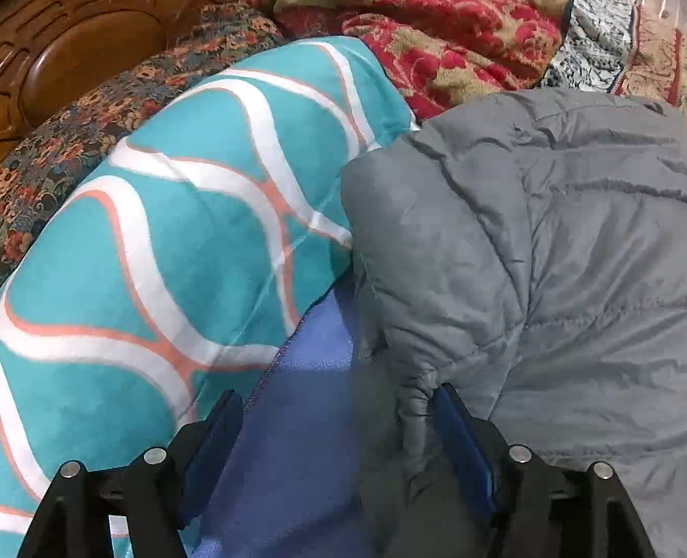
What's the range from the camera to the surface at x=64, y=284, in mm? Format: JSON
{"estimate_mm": 87}

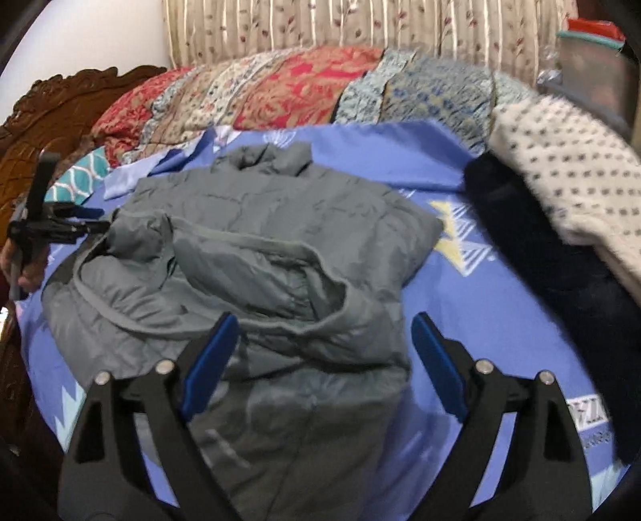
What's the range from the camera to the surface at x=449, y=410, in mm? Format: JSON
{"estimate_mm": 65}

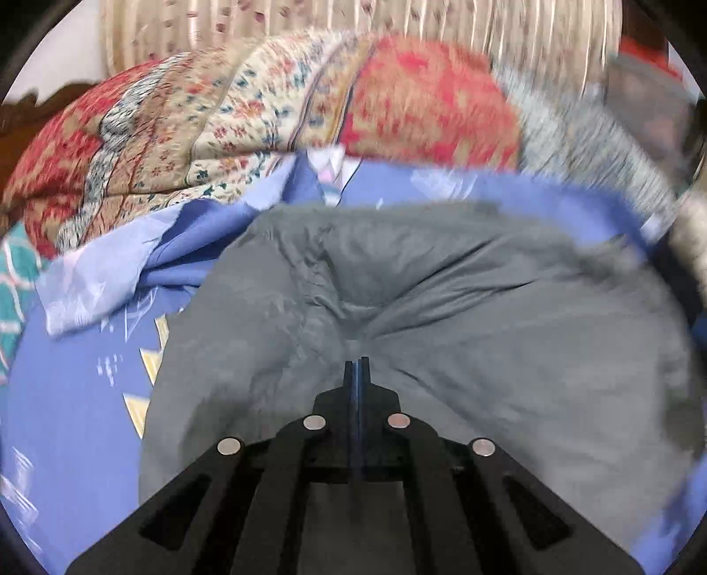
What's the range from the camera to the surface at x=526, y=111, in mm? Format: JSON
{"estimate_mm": 257}

